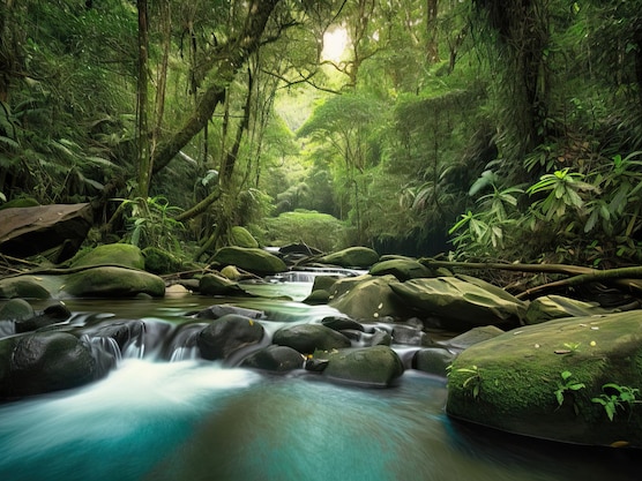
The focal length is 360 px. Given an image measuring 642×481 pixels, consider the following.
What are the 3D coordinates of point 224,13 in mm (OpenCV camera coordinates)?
(-2361, -5557, 8704)

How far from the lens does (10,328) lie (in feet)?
10.8

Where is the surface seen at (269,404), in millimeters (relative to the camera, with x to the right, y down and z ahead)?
(-352, 1120, 2438)

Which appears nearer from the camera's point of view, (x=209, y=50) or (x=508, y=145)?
(x=508, y=145)

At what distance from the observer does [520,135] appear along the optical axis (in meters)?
5.58

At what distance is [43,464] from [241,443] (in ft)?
3.15

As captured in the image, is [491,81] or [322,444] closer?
[322,444]

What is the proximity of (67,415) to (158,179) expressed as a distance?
32.1 ft

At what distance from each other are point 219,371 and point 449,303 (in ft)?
8.25

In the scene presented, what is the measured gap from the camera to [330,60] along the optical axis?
42.9ft

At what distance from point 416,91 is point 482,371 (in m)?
11.5

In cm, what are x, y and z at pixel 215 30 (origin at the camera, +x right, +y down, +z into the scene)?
(-272, -539, 914)

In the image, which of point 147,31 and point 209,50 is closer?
point 147,31

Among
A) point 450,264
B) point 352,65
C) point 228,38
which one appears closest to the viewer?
point 450,264

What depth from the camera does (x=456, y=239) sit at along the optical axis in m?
6.33

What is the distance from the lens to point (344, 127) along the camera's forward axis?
16.2 m

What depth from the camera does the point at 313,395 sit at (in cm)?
257

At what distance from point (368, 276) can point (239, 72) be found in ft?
23.2

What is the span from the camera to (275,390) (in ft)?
8.69

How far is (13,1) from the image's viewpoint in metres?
6.17

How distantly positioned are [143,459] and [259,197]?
484 inches

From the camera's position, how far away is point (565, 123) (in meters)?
5.10

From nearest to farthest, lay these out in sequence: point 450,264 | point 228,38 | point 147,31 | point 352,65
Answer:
1. point 450,264
2. point 147,31
3. point 228,38
4. point 352,65
